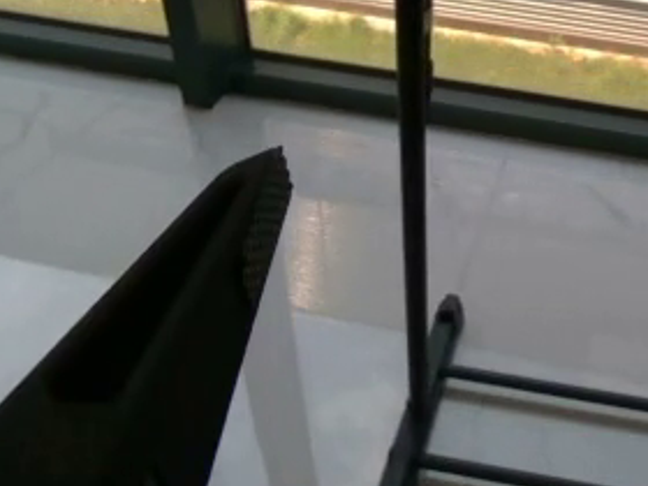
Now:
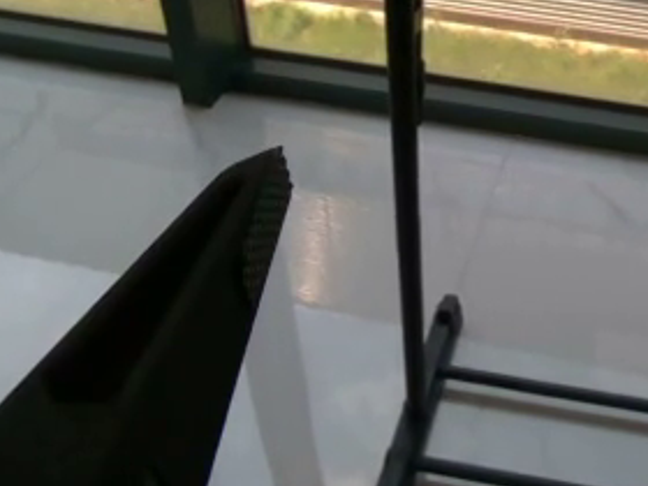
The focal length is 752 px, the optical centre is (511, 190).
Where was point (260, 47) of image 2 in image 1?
[260, 49]
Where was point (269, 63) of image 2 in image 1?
[270, 65]
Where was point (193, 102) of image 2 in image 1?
[193, 104]
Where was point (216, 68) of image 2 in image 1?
[217, 69]
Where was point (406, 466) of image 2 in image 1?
[409, 463]
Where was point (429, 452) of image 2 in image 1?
[431, 449]
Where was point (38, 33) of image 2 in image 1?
[38, 35]
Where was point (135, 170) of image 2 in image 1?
[137, 171]
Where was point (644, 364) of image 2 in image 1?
[644, 365]
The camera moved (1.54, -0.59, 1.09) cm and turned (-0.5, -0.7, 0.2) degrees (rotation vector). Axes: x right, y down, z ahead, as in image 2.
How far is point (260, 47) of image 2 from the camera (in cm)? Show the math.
Same point in image 1: (260, 49)
Lens distortion: small
Without the rotation = (260, 49) rotated by (0.5, 0.7, -0.2) degrees = (269, 44)
Disparity in x = 269 - 260 = 9 px, too small to triangulate
Depth ~ 151.0 cm
